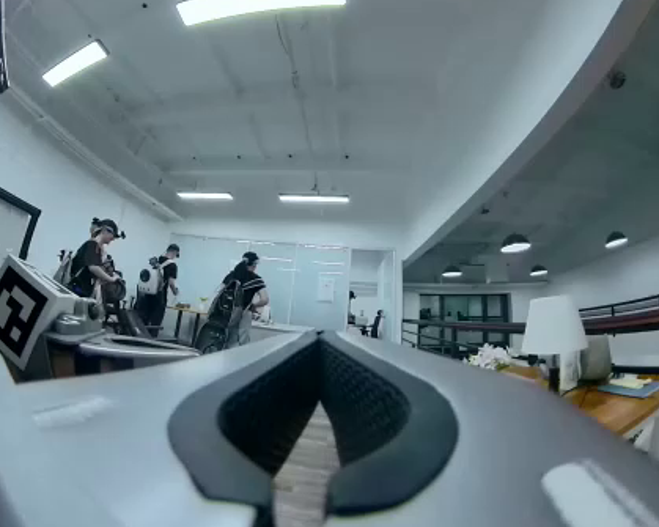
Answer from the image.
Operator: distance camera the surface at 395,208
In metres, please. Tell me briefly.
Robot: That's 4.98 m.
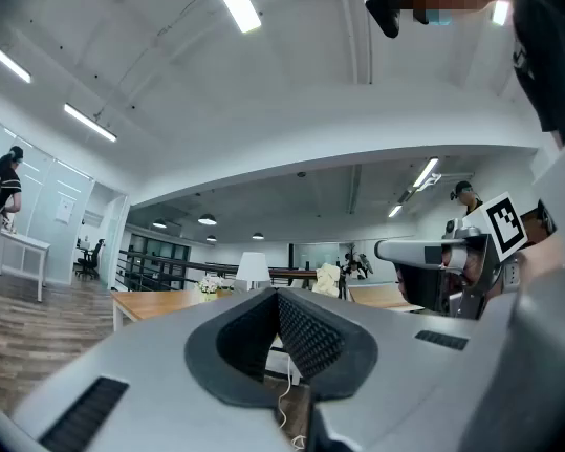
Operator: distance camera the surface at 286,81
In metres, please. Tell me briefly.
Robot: That's 1.90 m.
